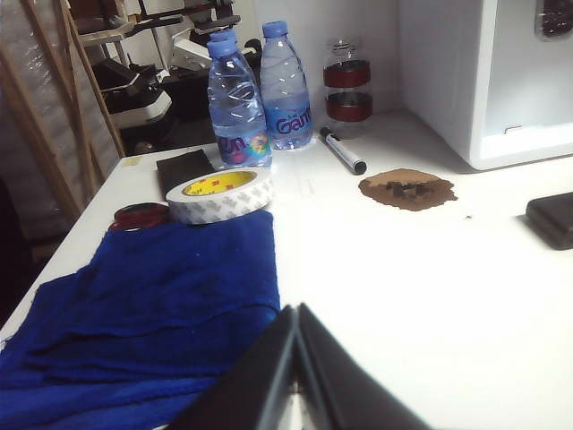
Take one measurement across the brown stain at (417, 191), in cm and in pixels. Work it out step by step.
Real size ~ 10.9 cm
Edges: (362, 180), (456, 199)
Apparent size = sqrt((456 - 362)**2 + (199 - 180)**2) = 96 px
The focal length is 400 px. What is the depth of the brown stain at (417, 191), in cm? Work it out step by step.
Distance from the camera = focal length * real size / apparent size = 400 * 10.9 / 96 = 45.4 cm
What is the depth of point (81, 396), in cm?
27.5
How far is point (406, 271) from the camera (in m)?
0.34
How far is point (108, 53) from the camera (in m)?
2.95
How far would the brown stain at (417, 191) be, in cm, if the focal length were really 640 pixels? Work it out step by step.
Distance from the camera = focal length * real size / apparent size = 640 * 10.9 / 96 = 72.7 cm
